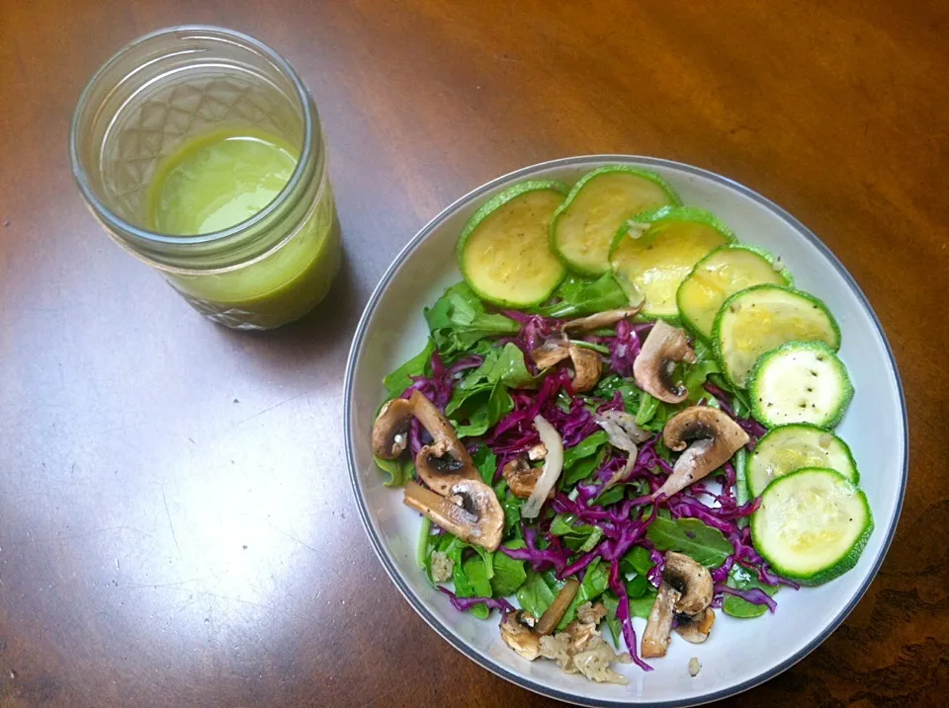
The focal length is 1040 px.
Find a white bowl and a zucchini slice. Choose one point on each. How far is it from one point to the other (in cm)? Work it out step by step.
White bowl: at (732, 637), depth ≈ 34.8 cm
Zucchini slice: at (513, 246), depth ≈ 36.6 cm
Gap in the image plane ≈ 15.1 cm
Depth gap = 36.6 - 34.8 = 1.8 cm
Total distance = √(gap in the image plane² + depth gap²) = √(15.1² + 1.8²) = 15.2 cm
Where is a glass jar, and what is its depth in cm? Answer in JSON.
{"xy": [188, 112], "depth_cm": 35.5}
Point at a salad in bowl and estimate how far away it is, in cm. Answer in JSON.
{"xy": [620, 429], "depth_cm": 36.1}
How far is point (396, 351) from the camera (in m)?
0.373
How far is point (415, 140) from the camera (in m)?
0.400
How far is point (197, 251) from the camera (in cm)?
30.5
